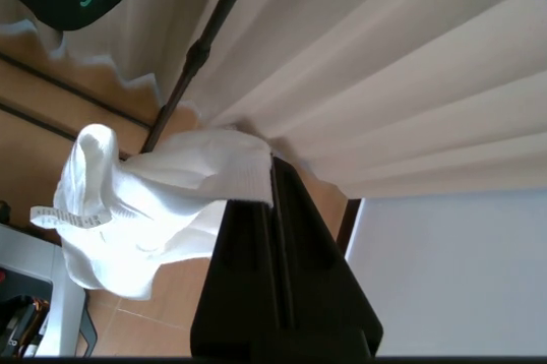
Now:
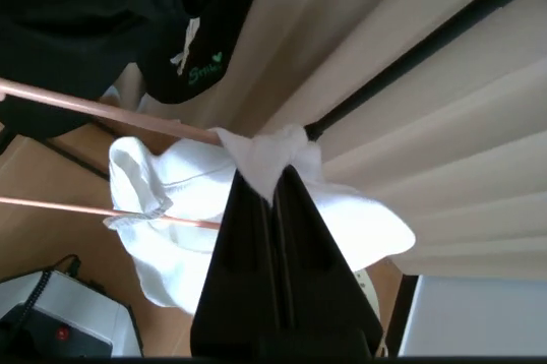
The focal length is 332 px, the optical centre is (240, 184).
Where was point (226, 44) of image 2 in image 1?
out of view
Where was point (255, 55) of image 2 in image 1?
out of view
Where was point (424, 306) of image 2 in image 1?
[364, 226]
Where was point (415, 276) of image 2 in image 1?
[358, 199]
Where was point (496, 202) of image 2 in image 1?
[412, 119]
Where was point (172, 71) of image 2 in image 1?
out of view
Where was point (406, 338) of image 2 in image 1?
[348, 255]
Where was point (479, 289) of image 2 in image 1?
[410, 205]
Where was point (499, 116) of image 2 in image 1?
[400, 25]
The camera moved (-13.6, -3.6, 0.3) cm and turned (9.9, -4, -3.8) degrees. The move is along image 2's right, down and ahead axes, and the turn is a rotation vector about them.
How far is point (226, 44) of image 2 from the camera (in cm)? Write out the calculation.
Same point in image 1: out of view, so can't triangulate
Depth by eye ≈ 69.6 cm
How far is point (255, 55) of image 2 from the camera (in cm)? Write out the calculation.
Same point in image 1: out of view, so can't triangulate
Depth by eye ≈ 86.2 cm
